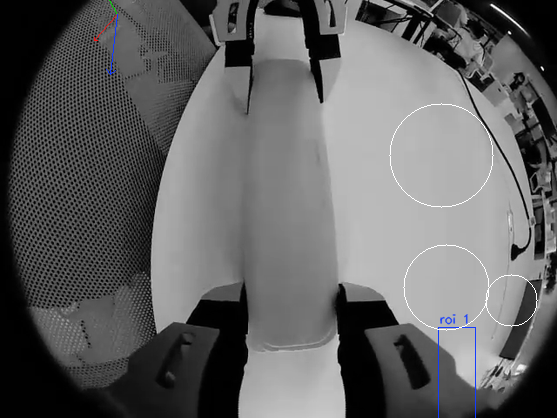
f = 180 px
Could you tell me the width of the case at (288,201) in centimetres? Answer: 5.4cm
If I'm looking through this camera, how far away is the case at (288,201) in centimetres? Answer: 10.8cm
